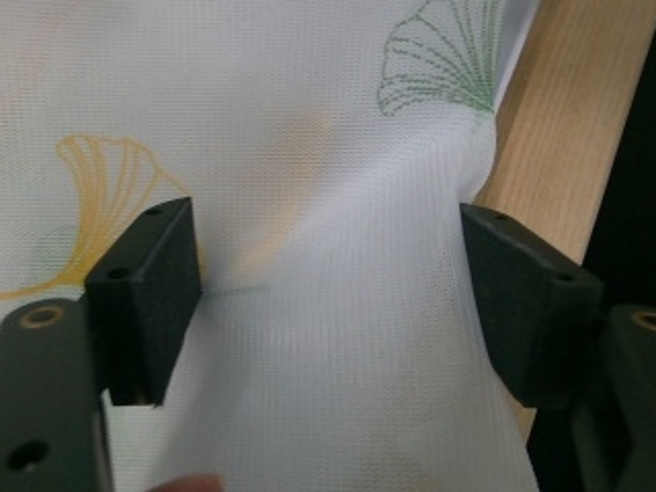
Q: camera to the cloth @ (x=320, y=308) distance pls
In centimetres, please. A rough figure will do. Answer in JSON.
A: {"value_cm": 12}
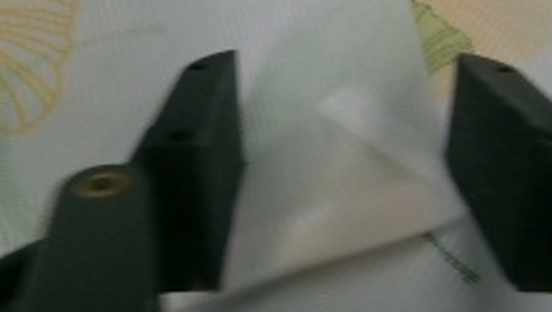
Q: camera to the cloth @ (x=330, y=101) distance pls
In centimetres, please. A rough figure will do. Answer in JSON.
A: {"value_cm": 11}
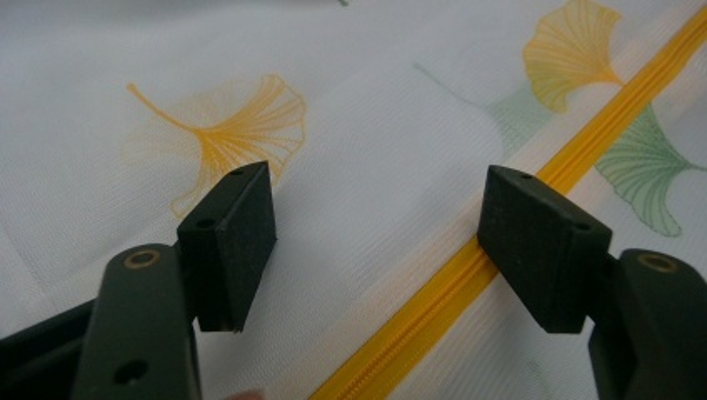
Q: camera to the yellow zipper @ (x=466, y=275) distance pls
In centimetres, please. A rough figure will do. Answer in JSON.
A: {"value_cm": 12}
